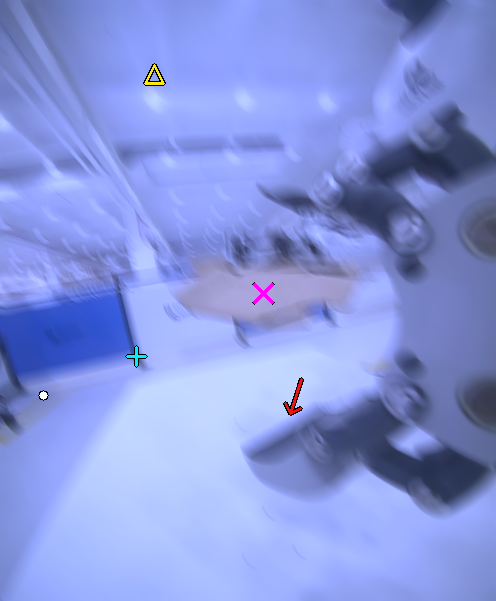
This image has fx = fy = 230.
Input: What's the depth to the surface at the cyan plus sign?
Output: Around 2.88m.
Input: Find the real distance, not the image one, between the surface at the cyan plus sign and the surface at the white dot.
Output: Around 1.06m.
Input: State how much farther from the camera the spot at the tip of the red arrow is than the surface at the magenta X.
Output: Around 0.21m.
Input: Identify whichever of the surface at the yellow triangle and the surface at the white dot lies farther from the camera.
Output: The surface at the yellow triangle.
